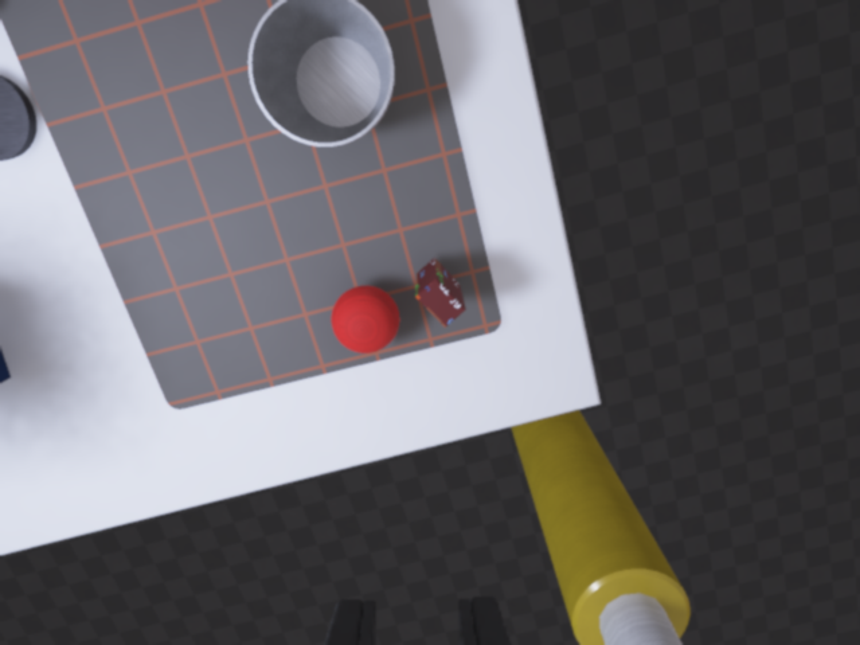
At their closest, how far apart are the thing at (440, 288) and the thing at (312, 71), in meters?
0.083
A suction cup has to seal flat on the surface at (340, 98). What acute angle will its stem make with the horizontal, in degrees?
90
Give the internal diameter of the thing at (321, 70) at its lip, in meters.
0.068
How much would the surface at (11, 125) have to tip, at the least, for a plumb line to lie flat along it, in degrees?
90
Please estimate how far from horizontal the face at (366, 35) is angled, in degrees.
77
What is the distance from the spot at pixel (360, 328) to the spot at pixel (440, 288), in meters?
0.058
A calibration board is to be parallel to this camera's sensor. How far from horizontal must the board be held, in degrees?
17
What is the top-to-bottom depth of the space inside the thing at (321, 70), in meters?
0.059
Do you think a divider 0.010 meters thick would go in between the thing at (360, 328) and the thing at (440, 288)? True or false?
True.
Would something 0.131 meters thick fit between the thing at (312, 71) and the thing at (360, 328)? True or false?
False.
